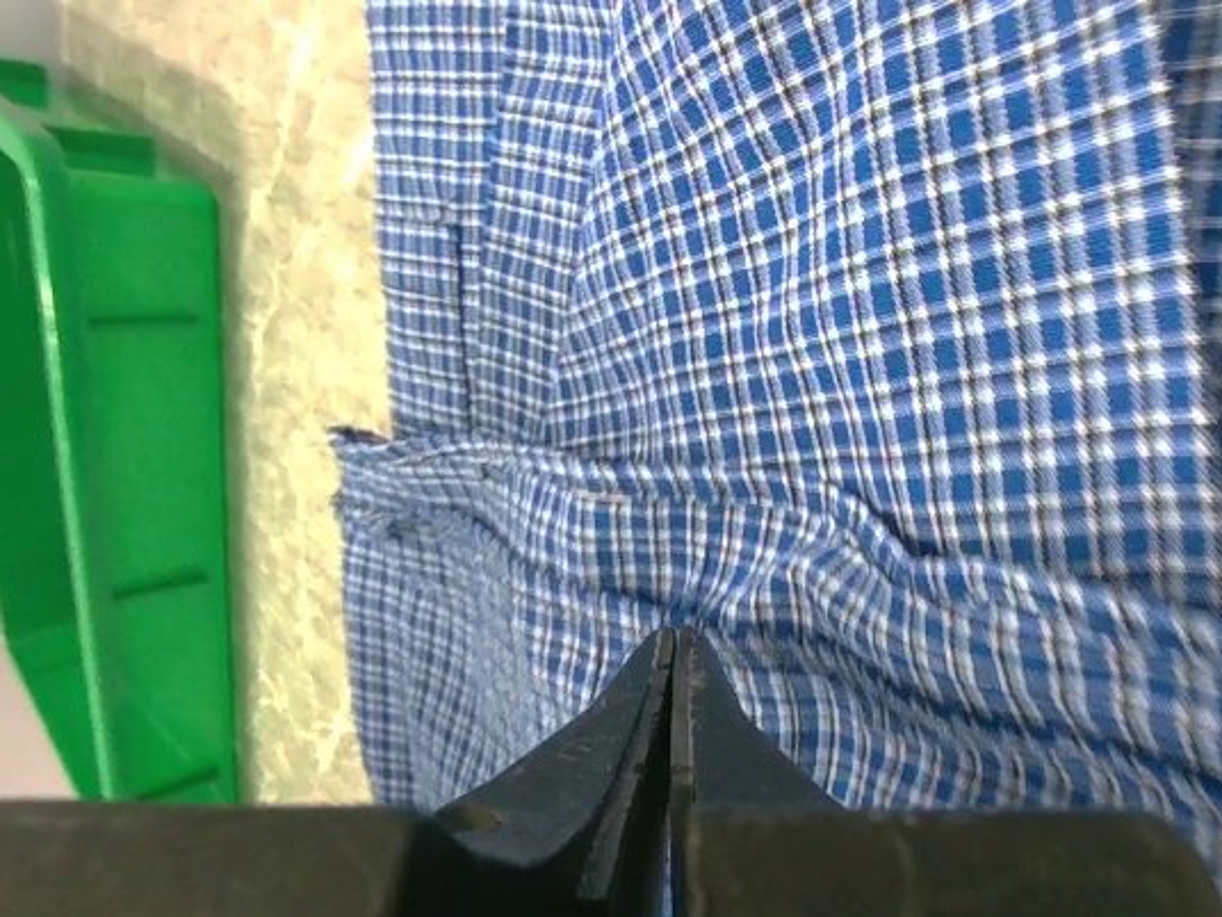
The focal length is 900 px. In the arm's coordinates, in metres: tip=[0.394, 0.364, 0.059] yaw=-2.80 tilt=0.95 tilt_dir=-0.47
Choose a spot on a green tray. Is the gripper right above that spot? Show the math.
Green tray: at (90, 245)
Where the gripper would land: (769, 621)
Offset right in the picture: about -0.287 m
Offset up in the picture: about 0.082 m
Picture right, in the arm's axes = (cos(yaw), sin(yaw)) = (cos(-2.80), sin(-2.80)) = (-0.942, -0.335)
Picture up, in the arm's axes = (-sin(yaw), cos(yaw)) = (0.335, -0.942)
Move = offset right * picture right + offset up * picture up = -0.287 * (-0.942, -0.335) + 0.082 * (0.335, -0.942) = (0.298, 0.019) m
Goal = tip + move = (0.394, 0.364) + (0.298, 0.019) = (0.692, 0.383) m
Length of the move = sqrt(0.298^2 + 0.019^2) = 0.299 m
Lined up (within 0.02 m)? 0.299 >= 0.02, so no
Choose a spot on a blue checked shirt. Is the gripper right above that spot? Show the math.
Blue checked shirt: at (942, 352)
Where the gripper would land: (769, 621)
Offset right in the picture: about 0.034 m
Offset up in the picture: about 0.050 m
Picture right, in the arm's axes = (cos(yaw), sin(yaw)) = (cos(-2.80), sin(-2.80)) = (-0.942, -0.335)
Picture up, in the arm's axes = (-sin(yaw), cos(yaw)) = (0.335, -0.942)
Move = offset right * picture right + offset up * picture up = 0.034 * (-0.942, -0.335) + 0.050 * (0.335, -0.942) = (-0.015, -0.058) m
Goal = tip + move = (0.394, 0.364) + (-0.015, -0.058) = (0.379, 0.306) m
Length of the move = sqrt((-0.015)^2 + (-0.058)^2) = 0.060 m
Lined up (within 0.02 m)? 0.060 >= 0.02, so no
